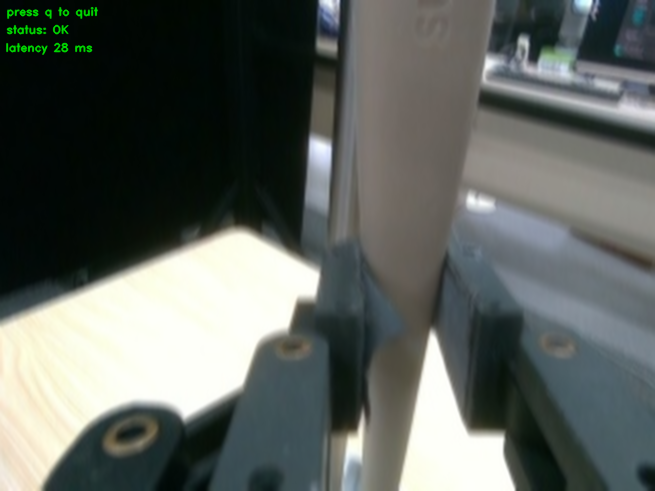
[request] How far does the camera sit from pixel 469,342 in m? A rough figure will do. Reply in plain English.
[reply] I'd say 0.08 m.
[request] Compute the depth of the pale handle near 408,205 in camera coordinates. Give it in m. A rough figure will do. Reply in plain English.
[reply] Roughly 0.08 m.
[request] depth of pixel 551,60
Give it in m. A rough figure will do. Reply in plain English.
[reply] It's about 1.84 m away.
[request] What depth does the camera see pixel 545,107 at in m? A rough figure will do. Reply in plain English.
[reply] Close to 0.95 m.
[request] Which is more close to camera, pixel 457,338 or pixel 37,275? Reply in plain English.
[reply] Pixel 457,338 sits closer.
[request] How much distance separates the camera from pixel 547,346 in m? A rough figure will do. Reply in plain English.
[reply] 0.07 m from the camera.
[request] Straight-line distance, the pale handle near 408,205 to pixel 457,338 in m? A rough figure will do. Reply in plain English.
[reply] About 0.03 m.
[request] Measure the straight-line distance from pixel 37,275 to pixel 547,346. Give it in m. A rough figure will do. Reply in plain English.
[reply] About 1.42 m apart.
